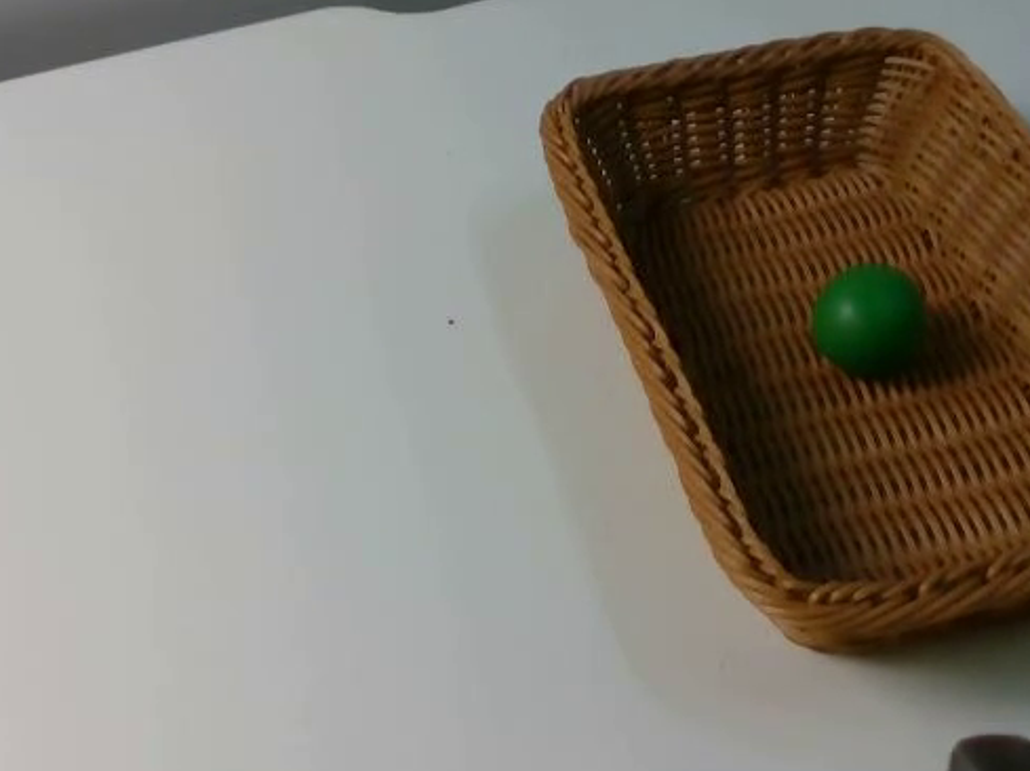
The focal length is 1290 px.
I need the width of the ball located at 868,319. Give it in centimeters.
4.5 cm.
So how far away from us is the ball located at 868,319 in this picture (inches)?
19.8 in.
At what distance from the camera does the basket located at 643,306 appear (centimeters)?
48.4 cm.
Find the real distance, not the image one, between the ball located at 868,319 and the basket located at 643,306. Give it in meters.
0.090 m.
